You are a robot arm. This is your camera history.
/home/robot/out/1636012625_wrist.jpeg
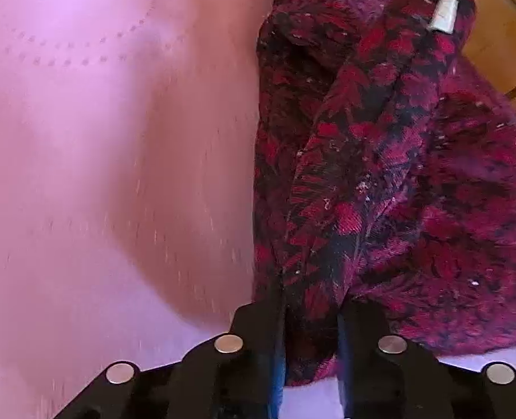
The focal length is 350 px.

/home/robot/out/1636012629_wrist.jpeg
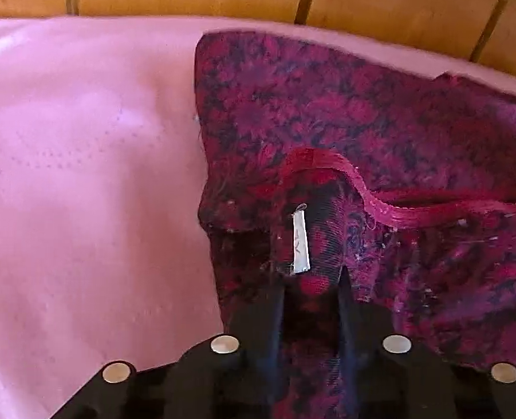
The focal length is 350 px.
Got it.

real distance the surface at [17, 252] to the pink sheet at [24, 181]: 6 cm
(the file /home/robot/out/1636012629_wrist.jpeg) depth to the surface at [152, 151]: 26 cm
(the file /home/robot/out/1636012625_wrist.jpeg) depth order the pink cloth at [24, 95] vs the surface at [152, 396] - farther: the pink cloth at [24, 95]
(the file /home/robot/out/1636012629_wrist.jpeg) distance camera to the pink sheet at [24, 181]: 22 cm
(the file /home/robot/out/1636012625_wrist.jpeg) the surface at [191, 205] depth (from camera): 14 cm
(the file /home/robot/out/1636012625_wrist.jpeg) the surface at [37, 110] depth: 12 cm
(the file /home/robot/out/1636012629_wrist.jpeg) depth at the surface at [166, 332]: 18 cm
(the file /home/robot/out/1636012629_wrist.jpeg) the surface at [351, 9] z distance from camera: 50 cm
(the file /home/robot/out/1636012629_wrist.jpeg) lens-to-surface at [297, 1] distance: 49 cm
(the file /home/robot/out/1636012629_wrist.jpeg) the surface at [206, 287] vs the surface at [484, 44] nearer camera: the surface at [206, 287]
